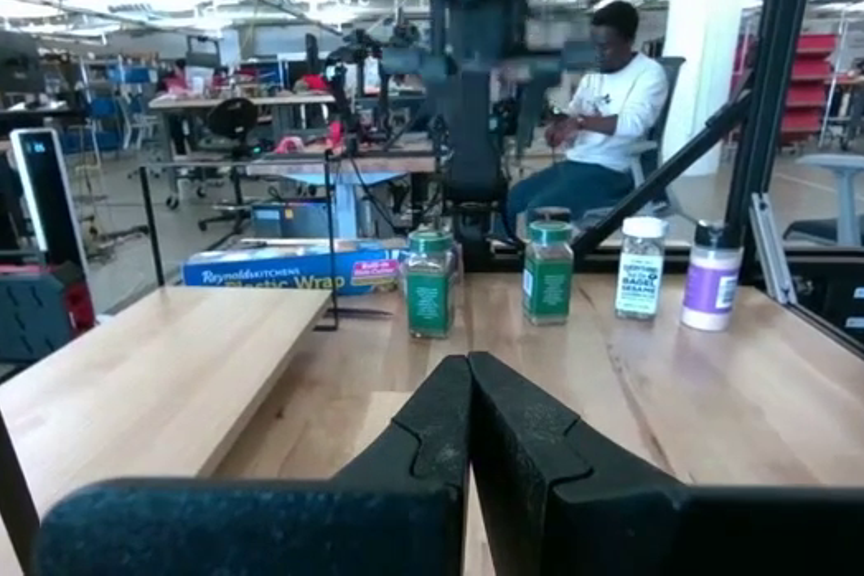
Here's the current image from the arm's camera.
Q: How long is the green-lidded spice jar seen at <549, 254> physically? I need it in inches. Answer in JSON.
A: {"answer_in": 4.3}
Q: The green-lidded spice jar seen at <549, 254> — how wide is it in reality? I need it in inches. Answer in JSON.
A: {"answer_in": 2.0}
Q: Measure the white lid seen at <645, 228> to the green-lidded spice jar seen at <549, 254>, straight line. I need it in inches. Answer in JSON.
A: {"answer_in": 4.2}
